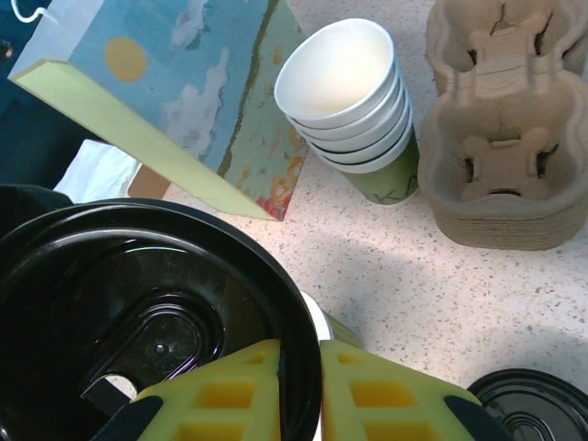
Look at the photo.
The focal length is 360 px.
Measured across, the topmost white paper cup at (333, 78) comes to 8.4 cm.
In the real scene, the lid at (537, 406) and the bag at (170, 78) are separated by 35.3 cm, point to point.
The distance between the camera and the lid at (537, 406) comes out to 23.0 cm.
